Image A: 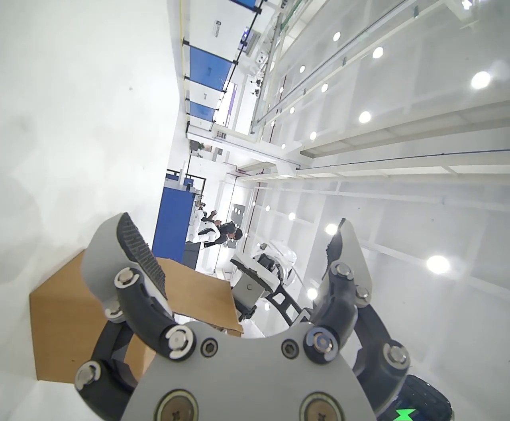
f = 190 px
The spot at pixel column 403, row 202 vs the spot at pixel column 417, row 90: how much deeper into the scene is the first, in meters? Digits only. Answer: 2.15
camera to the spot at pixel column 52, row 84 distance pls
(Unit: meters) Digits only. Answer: 0.10
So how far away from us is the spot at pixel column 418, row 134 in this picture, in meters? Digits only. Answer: 4.76
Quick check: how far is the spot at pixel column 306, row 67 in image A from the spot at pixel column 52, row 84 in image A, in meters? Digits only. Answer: 8.07
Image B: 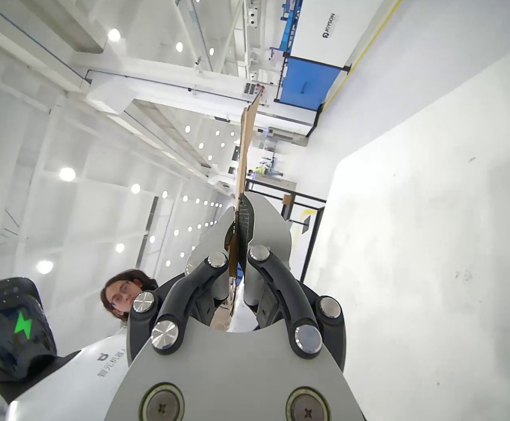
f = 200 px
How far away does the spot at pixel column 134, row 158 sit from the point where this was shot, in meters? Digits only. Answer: 4.10
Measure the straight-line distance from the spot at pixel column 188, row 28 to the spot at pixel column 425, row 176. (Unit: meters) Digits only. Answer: 5.65
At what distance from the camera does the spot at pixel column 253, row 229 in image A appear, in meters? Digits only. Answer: 10.02
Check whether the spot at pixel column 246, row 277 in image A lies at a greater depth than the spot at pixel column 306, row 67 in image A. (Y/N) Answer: N
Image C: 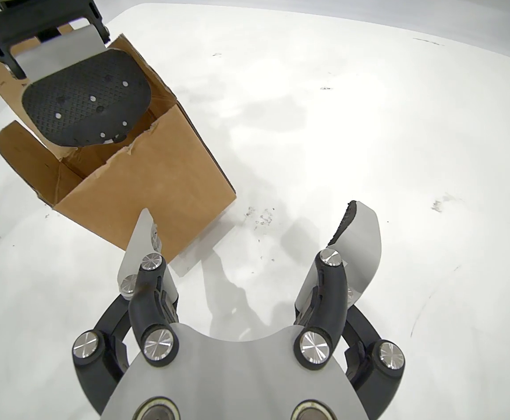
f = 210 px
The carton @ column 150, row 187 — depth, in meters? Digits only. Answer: 0.13
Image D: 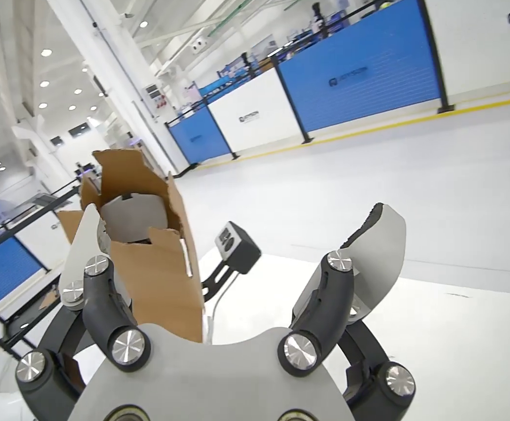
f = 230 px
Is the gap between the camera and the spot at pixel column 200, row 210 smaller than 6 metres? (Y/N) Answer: Y
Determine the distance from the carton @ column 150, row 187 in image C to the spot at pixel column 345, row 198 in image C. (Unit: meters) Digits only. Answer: 0.15
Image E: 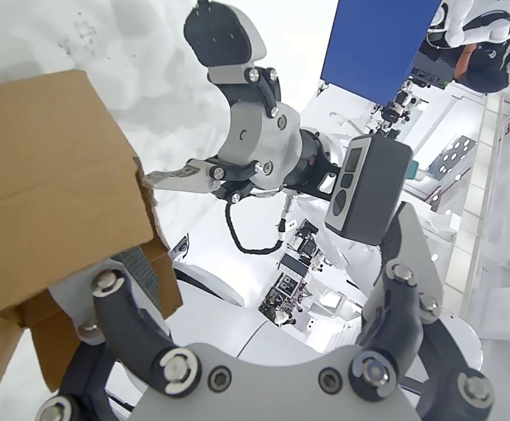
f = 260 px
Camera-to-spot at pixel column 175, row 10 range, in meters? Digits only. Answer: 0.19
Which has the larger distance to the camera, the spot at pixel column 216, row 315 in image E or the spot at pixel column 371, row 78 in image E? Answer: spot at pixel column 371, row 78 in image E
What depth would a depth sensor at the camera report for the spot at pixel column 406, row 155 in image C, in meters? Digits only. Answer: 0.19
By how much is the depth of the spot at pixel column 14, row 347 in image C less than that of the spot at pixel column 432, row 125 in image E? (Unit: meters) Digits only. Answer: 7.41
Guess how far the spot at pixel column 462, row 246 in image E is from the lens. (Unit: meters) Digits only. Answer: 7.12
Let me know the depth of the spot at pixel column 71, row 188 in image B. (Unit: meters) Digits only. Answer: 2.91
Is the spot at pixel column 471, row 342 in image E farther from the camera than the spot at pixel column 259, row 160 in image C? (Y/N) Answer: Y
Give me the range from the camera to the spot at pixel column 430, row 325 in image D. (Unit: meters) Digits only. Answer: 0.39
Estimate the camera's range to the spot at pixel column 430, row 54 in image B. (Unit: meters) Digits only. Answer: 1.38
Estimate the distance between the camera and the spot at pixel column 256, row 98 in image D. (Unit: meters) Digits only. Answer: 3.23
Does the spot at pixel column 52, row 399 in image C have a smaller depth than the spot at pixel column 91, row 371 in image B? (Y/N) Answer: Y
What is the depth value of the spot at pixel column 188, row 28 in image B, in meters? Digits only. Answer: 3.98
